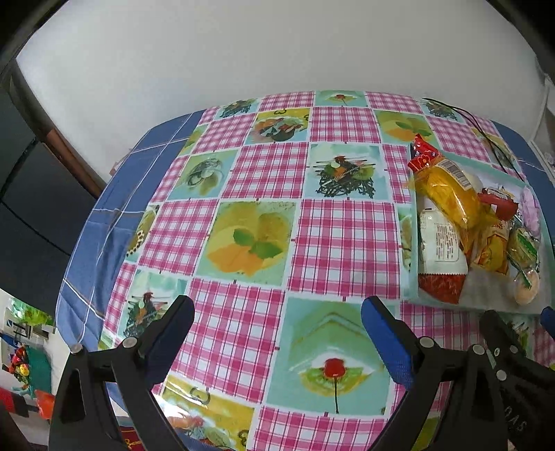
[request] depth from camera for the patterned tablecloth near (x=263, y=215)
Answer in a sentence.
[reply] In camera coordinates, the patterned tablecloth near (x=263, y=215) has a depth of 27.8 centimetres.
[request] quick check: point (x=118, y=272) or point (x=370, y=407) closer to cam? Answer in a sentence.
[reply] When point (x=118, y=272) and point (x=370, y=407) are compared by distance to the camera, the closer is point (x=370, y=407).
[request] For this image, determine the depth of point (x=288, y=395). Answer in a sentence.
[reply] The scene depth at point (x=288, y=395) is 16.2 centimetres.
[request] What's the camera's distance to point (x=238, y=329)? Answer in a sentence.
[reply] The distance between the lens and point (x=238, y=329) is 20.9 centimetres.
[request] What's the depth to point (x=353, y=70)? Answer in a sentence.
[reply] Point (x=353, y=70) sits 35.4 centimetres from the camera.
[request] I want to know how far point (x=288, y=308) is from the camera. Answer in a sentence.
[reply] The scene depth at point (x=288, y=308) is 21.0 centimetres.
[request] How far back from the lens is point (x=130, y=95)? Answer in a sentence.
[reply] In this image, the depth of point (x=130, y=95) is roughly 50.6 centimetres.
